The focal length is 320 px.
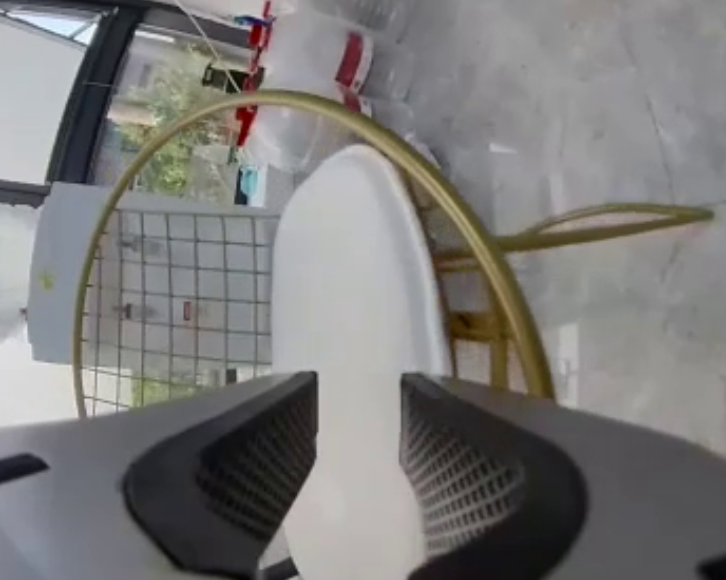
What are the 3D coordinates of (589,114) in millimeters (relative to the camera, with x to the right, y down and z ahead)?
(408, -289, 435)

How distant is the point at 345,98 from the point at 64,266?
0.740 m

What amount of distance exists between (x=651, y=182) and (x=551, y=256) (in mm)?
208

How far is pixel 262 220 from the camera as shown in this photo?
37.5 cm

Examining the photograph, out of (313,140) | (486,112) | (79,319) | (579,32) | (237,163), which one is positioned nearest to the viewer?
(79,319)

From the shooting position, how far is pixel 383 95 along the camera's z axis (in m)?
0.849

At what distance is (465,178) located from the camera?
2.314 feet

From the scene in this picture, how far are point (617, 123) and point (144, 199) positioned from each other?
73.9 centimetres

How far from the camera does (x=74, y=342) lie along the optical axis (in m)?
0.356

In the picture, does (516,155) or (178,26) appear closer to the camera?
(516,155)

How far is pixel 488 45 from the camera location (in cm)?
59.7

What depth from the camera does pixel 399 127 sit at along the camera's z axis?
846 mm

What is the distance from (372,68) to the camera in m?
0.813

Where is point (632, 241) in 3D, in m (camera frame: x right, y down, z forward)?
(0.412, -0.055, 0.401)

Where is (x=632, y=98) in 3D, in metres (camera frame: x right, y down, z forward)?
(0.450, -0.289, 0.365)

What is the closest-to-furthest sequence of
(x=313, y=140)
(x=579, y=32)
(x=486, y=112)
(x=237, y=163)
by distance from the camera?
(x=579, y=32) → (x=486, y=112) → (x=313, y=140) → (x=237, y=163)

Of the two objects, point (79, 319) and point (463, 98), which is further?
point (463, 98)

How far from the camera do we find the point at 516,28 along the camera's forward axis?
1.725 ft

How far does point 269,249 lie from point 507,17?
0.756 metres

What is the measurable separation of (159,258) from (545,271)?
24.36 inches

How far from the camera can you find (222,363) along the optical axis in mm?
404

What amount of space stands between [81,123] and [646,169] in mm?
1594

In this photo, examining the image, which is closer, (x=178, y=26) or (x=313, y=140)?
(x=313, y=140)
